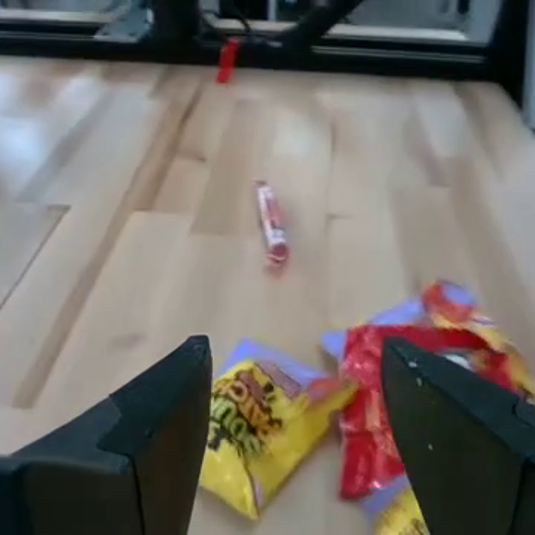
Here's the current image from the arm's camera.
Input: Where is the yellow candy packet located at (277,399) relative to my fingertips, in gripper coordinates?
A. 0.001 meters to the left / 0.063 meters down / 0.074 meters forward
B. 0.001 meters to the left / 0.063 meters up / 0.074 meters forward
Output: A. 0.001 meters to the left / 0.063 meters down / 0.074 meters forward
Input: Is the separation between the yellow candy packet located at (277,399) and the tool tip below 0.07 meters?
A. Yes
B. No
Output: B. No
